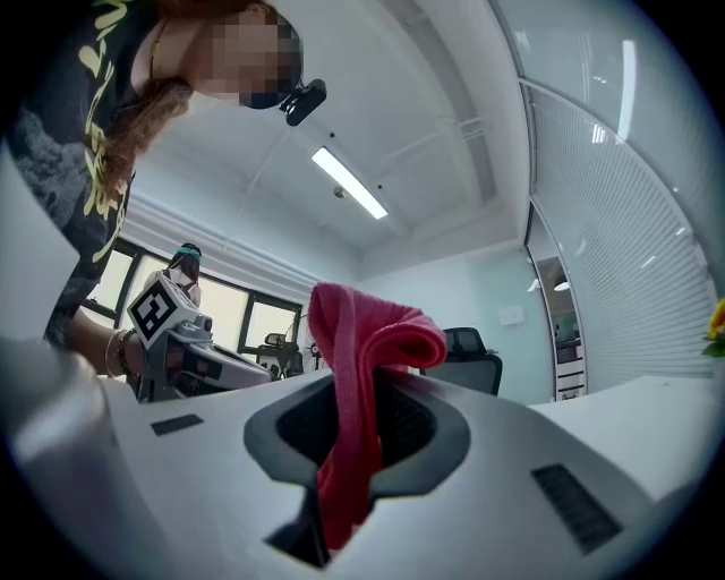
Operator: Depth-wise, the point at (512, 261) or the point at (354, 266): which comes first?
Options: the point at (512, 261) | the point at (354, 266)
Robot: the point at (512, 261)
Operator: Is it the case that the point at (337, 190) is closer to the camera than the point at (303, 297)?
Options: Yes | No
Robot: Yes
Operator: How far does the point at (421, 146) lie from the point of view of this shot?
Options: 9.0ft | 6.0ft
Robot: 6.0ft
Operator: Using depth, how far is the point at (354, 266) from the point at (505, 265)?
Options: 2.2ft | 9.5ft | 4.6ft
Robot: 9.5ft
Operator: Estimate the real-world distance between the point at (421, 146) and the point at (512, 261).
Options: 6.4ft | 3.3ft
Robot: 6.4ft
